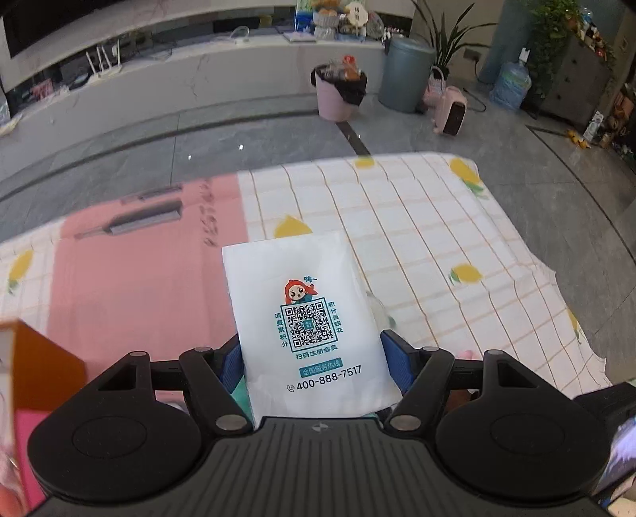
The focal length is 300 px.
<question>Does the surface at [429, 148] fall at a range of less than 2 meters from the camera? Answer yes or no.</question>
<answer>Yes</answer>
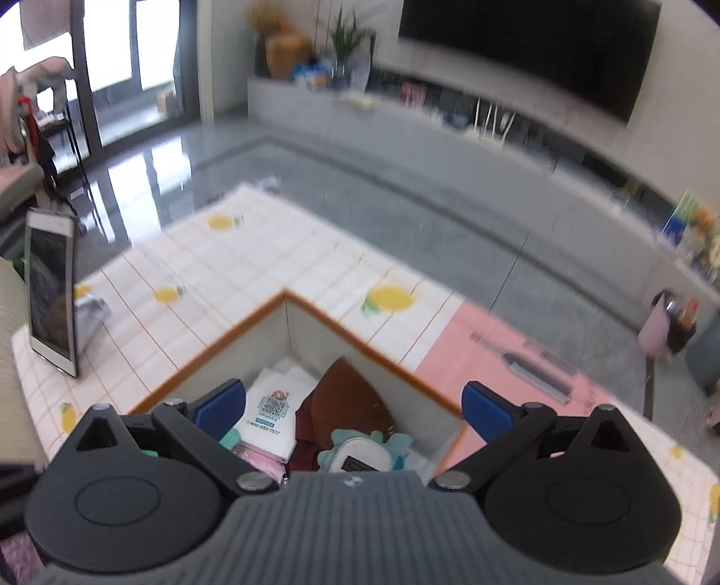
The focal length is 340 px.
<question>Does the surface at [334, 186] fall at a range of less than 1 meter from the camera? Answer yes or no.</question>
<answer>No</answer>
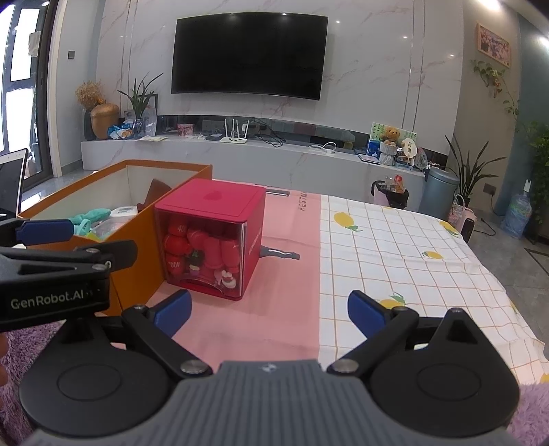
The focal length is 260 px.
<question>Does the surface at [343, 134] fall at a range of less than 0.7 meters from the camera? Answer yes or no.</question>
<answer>No</answer>
